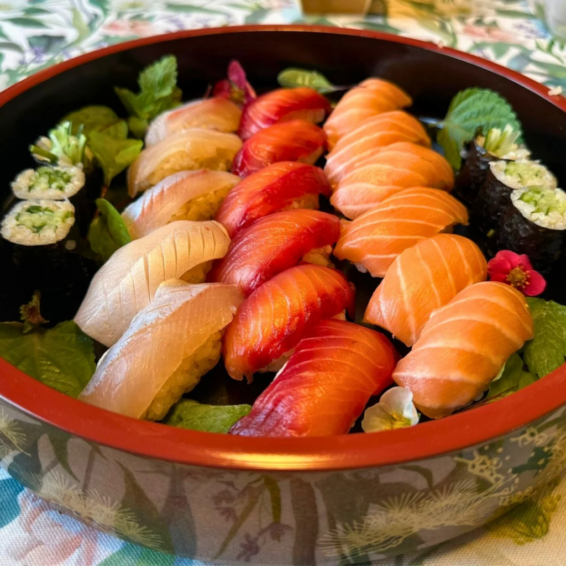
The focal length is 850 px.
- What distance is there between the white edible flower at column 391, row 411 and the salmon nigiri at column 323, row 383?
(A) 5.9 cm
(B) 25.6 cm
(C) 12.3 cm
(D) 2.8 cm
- (D)
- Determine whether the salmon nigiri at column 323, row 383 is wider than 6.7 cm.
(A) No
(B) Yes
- (A)
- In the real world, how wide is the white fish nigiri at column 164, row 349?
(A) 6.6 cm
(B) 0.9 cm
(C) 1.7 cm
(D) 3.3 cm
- (D)
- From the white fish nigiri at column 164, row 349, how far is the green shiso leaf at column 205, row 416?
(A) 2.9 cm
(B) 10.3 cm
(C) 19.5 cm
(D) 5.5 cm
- (A)
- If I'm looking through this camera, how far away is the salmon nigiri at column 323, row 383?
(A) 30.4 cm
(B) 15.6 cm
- (A)
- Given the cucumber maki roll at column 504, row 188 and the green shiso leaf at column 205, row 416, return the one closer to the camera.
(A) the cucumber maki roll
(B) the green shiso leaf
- (B)
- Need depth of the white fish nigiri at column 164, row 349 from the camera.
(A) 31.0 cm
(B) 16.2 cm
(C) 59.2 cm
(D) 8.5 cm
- (A)
